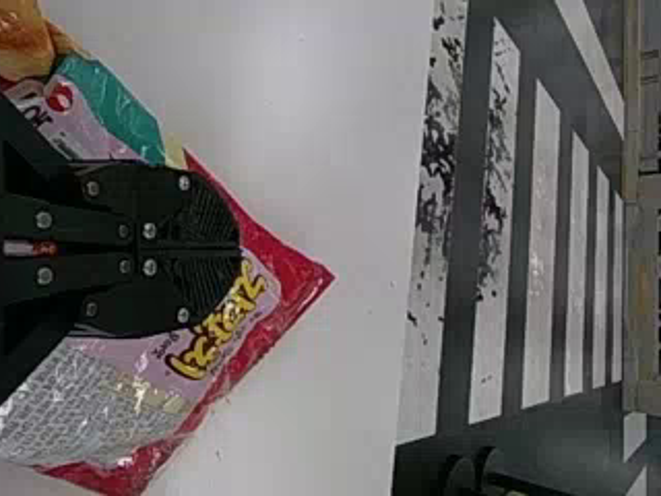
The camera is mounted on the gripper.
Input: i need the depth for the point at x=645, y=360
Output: 5.60 m
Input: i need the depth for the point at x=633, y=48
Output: 5.53 m
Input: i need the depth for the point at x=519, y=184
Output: 2.73 m
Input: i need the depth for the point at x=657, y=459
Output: 7.46 m
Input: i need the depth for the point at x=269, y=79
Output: 0.36 m
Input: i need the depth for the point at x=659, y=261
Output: 7.20 m
